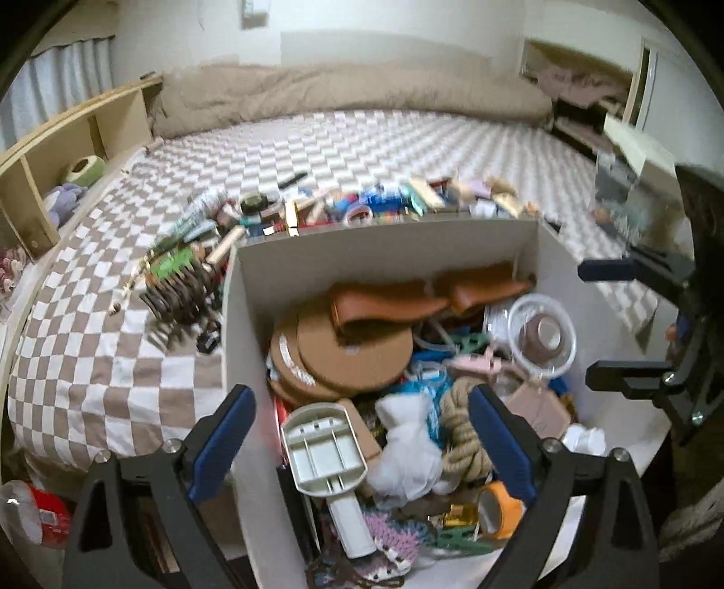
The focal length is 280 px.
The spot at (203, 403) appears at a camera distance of 22 centimetres.
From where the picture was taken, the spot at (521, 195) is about 54 centimetres away.
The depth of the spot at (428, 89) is 87 centimetres.
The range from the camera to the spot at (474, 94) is 89 centimetres.
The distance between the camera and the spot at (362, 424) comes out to 19 centimetres.
